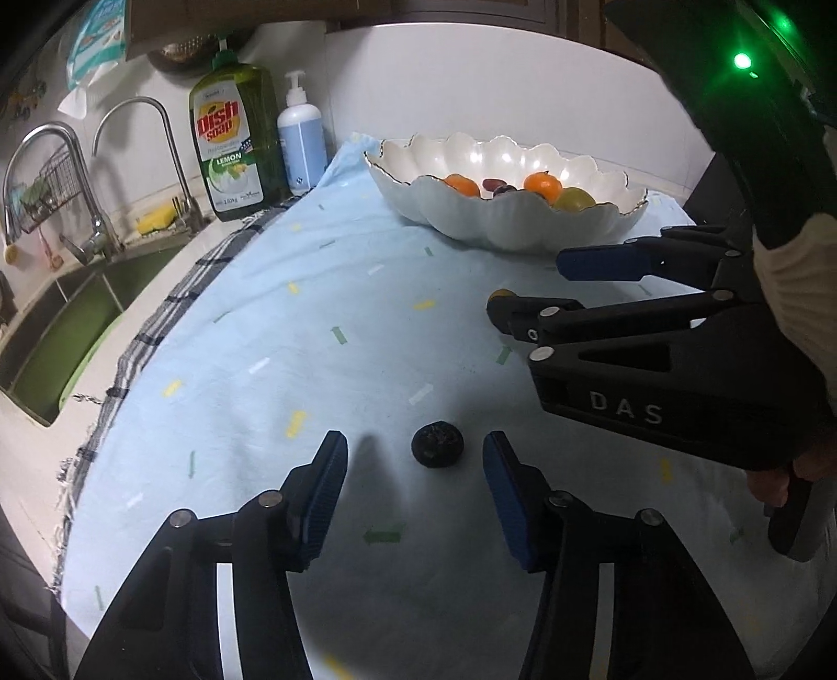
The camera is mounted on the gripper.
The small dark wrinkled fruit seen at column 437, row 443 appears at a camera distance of 13 cm.
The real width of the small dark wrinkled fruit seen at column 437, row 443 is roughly 2 cm.
